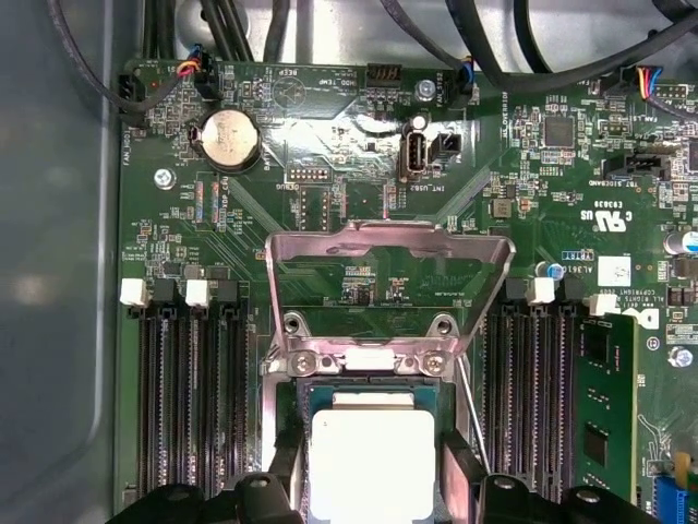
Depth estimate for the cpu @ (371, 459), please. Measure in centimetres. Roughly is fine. roughly 15cm
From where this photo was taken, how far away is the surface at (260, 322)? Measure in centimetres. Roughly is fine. roughly 16cm
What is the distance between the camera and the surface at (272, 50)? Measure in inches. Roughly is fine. roughly 7in
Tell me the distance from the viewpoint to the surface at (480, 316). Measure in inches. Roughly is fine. roughly 6in
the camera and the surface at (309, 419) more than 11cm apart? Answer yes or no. yes
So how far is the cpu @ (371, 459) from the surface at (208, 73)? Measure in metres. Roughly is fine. roughly 0.14m
